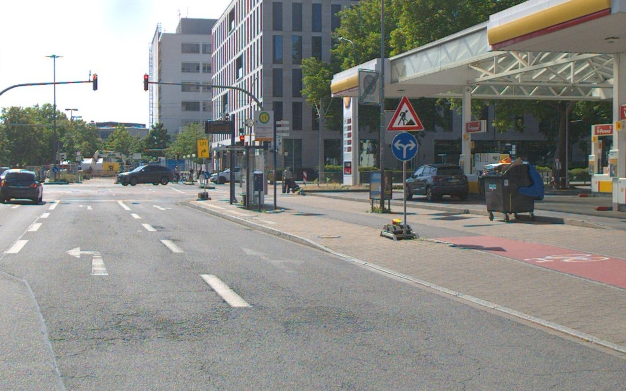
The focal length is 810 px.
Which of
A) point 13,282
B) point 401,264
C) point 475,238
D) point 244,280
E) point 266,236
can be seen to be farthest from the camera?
point 266,236

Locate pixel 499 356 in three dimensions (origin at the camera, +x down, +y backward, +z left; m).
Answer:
(1.35, -7.21, -1.64)

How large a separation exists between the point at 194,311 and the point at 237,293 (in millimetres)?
1421

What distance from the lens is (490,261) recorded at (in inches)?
546

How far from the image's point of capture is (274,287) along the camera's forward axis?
11031 millimetres

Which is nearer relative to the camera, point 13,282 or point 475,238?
point 13,282

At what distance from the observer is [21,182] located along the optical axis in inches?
1408

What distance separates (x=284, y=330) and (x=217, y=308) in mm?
1344

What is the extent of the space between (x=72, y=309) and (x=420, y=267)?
652cm

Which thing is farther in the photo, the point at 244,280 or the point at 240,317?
the point at 244,280

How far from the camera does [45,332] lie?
24.7 ft

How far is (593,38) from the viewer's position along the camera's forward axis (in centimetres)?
2395

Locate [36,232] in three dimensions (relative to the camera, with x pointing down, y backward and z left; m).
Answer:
(0.90, -20.59, 7.17)

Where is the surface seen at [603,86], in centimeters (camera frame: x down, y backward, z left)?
(-501, -3930, -1390)

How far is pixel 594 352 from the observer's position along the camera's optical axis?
7358 millimetres

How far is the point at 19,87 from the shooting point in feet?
144

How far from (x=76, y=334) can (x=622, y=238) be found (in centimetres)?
1235

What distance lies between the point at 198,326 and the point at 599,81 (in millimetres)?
41603

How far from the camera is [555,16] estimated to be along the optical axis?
22146 mm

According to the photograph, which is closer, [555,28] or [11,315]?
[11,315]

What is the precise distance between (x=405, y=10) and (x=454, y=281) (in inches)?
1771

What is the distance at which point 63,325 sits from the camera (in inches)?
313

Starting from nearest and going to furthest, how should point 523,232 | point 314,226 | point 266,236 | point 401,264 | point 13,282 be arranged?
point 13,282
point 401,264
point 523,232
point 266,236
point 314,226
